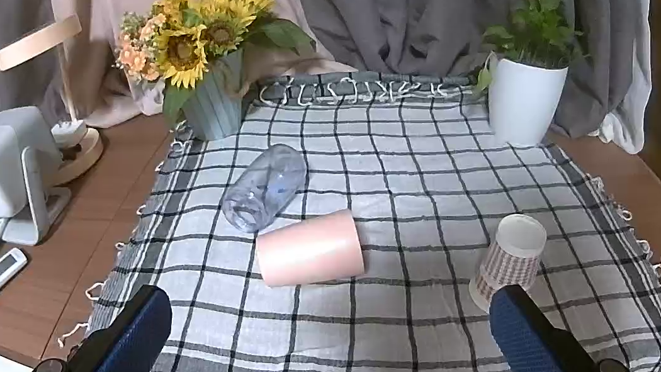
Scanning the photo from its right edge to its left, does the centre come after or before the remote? Before.
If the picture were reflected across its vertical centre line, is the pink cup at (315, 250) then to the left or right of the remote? Left.
